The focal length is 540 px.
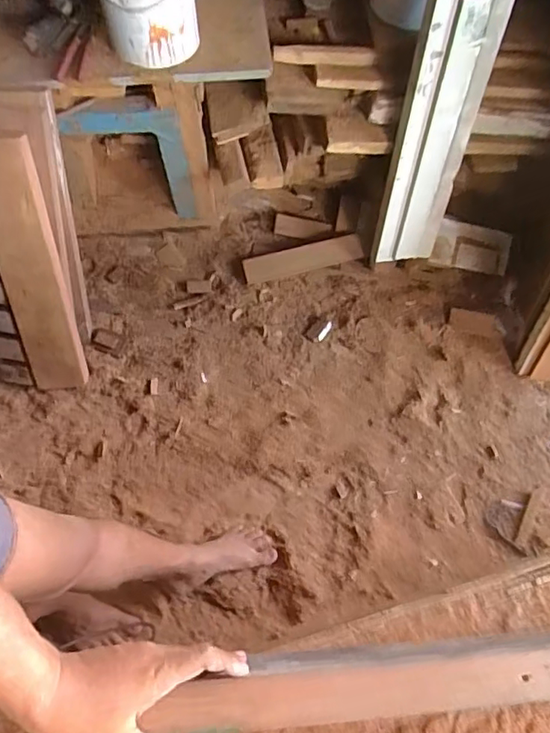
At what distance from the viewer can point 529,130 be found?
3.909 ft

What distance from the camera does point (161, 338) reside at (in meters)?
1.391

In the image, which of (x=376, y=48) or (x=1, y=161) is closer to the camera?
(x=1, y=161)

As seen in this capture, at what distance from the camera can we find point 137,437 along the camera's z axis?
50.38 inches

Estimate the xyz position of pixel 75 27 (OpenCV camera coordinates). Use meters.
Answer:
(-0.383, -0.649, 1.029)

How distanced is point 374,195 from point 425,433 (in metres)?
0.604

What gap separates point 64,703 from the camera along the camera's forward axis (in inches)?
15.39

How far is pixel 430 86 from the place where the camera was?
1.061 m

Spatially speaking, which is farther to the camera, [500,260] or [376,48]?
[500,260]

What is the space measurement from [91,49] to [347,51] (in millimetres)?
526

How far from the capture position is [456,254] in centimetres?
150.2

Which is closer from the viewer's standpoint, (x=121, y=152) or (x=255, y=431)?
(x=255, y=431)

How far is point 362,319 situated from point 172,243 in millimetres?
555

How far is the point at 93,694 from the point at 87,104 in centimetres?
112.6

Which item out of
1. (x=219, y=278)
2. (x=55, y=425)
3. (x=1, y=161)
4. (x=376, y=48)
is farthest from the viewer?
(x=219, y=278)

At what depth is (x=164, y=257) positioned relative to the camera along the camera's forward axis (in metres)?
1.480

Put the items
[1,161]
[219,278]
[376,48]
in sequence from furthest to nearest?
[219,278] → [376,48] → [1,161]

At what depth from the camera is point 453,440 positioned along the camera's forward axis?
1.334 meters

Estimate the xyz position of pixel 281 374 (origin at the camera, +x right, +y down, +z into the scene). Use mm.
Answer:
(16, 19, 1371)

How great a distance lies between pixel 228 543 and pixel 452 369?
707 mm

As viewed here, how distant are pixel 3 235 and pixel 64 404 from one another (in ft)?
1.385

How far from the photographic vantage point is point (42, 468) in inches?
49.18

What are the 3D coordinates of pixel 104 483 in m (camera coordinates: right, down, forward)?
(-0.390, 0.267, 1.246)
